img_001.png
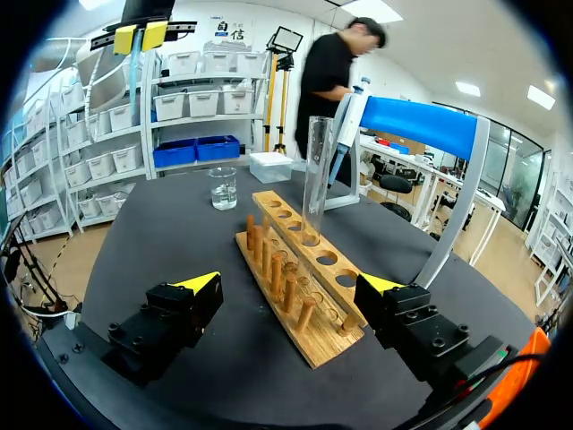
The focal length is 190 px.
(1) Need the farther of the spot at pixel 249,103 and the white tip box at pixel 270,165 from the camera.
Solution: spot at pixel 249,103
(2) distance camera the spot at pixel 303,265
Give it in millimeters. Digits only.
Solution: 257
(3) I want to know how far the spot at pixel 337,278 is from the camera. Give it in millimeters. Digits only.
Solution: 260
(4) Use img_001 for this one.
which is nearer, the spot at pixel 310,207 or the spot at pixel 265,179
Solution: spot at pixel 310,207
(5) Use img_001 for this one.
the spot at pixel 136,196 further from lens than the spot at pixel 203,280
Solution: Yep.
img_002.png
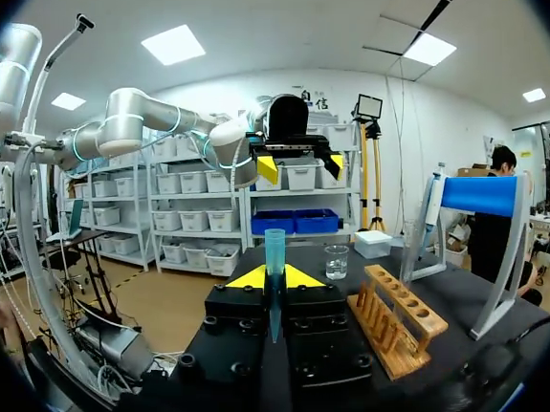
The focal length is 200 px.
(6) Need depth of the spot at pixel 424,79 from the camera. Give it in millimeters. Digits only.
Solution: 2064
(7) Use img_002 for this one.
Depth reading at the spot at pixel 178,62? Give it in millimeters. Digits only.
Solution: 1883
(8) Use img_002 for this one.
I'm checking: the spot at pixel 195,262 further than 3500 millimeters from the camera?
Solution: Nope.
